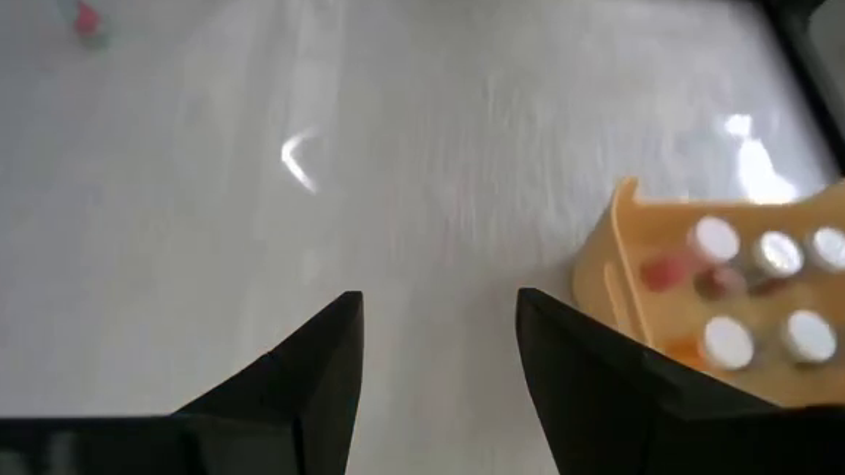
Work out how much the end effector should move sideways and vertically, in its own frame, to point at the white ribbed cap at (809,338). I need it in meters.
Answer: Right 0.200 meters, then down 0.080 meters
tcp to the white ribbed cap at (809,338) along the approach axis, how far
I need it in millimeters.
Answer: 116 millimeters
